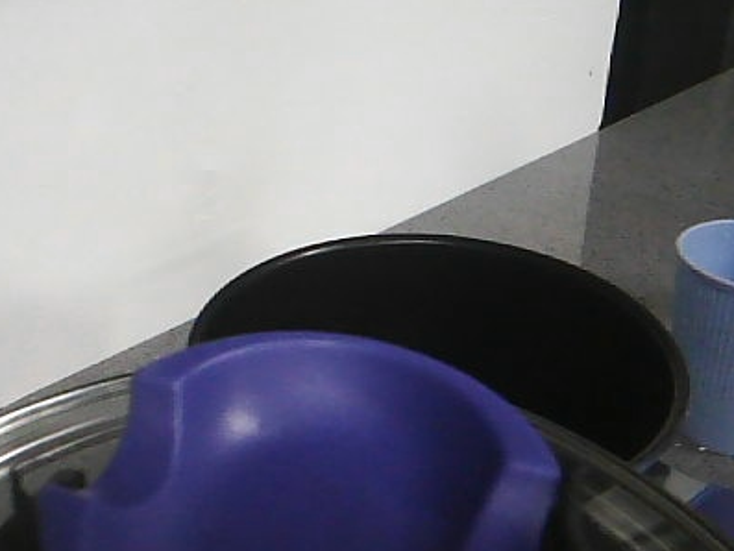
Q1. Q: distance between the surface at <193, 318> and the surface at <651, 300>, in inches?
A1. 12.0in

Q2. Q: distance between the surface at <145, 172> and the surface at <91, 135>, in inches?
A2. 1.7in

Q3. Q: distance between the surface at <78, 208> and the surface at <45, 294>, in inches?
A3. 2.1in

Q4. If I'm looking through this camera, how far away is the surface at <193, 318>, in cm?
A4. 58.6cm

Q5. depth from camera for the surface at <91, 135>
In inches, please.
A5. 19.0in

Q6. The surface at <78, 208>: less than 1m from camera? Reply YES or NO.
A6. YES

